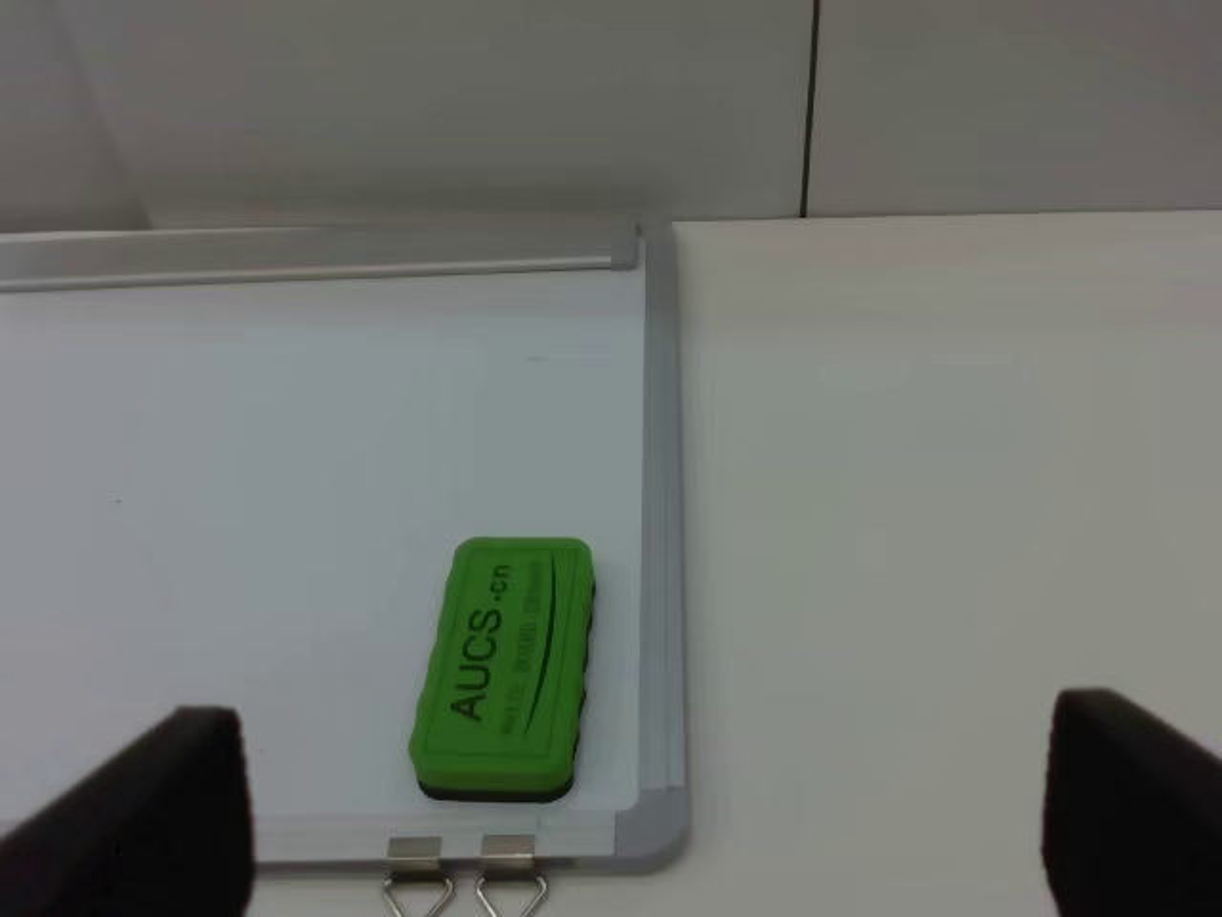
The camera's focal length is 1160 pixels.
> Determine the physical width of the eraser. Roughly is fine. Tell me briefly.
Something like 2 inches.
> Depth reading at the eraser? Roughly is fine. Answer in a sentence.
I'd estimate 17 inches.
